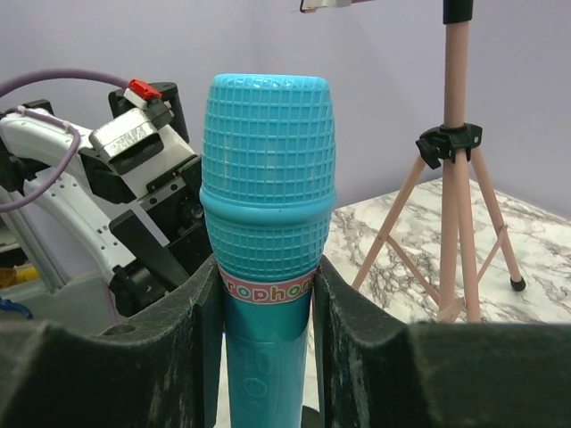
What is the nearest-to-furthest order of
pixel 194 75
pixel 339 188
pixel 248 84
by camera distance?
1. pixel 248 84
2. pixel 194 75
3. pixel 339 188

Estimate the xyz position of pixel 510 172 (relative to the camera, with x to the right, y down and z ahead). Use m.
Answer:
(0.506, -0.100, 0.787)

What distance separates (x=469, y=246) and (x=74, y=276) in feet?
2.76

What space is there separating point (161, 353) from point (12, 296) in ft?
3.17

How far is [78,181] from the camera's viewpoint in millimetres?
426

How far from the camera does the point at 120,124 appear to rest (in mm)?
244

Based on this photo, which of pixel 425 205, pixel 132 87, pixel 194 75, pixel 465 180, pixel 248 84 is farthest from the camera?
pixel 425 205

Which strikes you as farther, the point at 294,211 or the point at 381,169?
the point at 381,169

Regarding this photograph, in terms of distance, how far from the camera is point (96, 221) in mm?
535

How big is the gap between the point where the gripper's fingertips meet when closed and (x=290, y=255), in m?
0.04

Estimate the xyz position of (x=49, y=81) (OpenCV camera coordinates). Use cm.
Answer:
(-45.2, -25.6, 65.3)

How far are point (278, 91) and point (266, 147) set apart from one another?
1.5cm

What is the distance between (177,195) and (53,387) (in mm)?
270

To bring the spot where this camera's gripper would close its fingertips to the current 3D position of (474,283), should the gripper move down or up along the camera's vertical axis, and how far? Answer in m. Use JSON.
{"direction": "down", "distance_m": 0.048}

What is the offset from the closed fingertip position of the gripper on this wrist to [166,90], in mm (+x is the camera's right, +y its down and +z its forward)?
(-102, -131, 159)

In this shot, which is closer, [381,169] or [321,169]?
[321,169]

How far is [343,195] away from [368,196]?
0.235 feet

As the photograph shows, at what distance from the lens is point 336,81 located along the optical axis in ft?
2.62

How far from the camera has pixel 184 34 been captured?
680 millimetres

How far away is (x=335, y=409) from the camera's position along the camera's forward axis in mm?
81

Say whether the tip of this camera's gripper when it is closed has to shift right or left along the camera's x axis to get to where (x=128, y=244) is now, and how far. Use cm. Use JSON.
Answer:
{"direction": "left", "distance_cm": 11.5}

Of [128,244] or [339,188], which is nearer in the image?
[128,244]

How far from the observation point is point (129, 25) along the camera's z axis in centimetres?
65.1

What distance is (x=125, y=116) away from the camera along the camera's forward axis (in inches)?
9.60

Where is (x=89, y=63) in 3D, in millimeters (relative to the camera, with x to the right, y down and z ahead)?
(-378, -291, 657)

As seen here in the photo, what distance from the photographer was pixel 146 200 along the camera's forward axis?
285 mm

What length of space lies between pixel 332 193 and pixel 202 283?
49 mm
